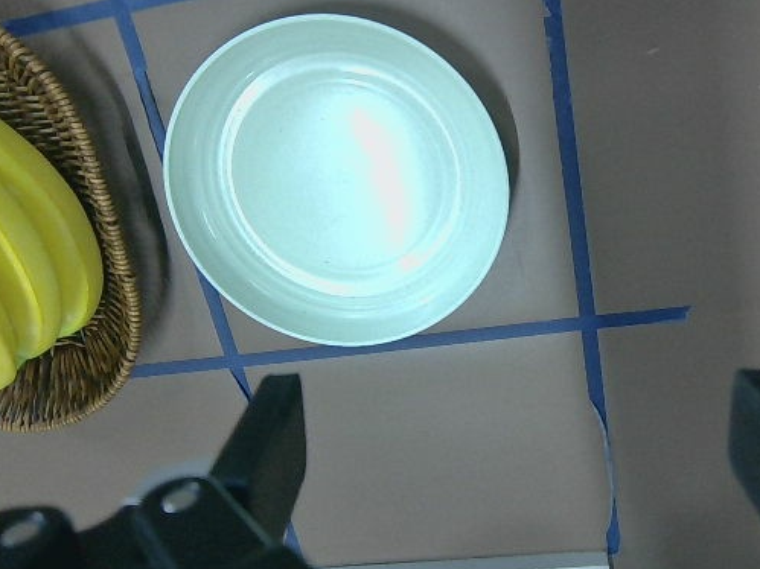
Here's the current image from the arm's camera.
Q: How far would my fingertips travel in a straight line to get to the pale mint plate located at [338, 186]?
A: About 279mm
